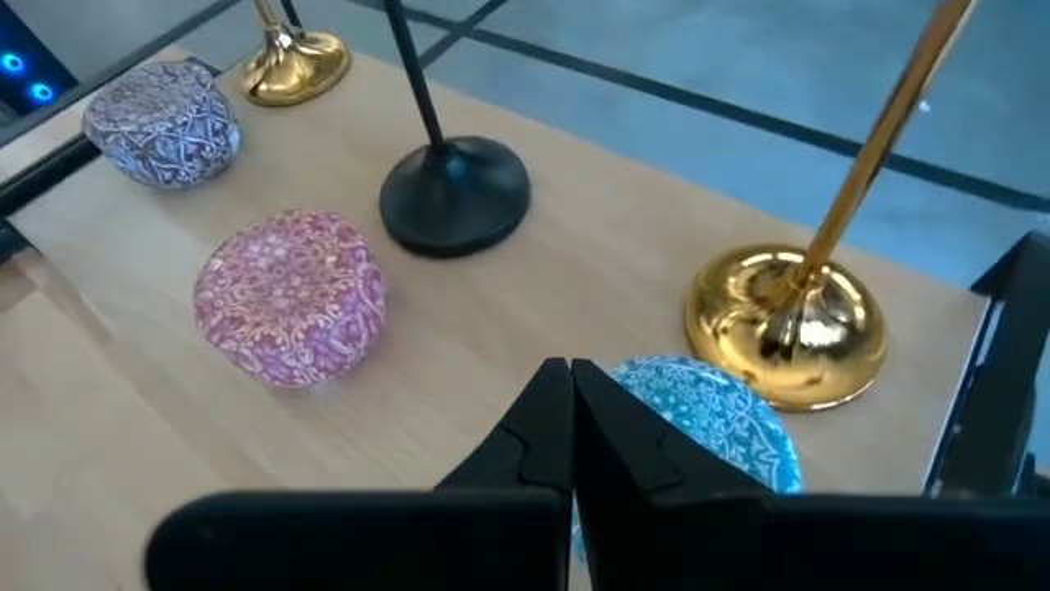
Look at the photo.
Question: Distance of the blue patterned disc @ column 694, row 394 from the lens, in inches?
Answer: 5.8 in

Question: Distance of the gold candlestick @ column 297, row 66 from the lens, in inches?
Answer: 11.9 in

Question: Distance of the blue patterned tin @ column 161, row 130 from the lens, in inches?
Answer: 9.5 in

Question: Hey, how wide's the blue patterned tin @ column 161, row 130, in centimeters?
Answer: 5.8 cm

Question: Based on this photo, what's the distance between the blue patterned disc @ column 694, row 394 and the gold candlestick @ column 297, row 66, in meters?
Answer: 0.283 m

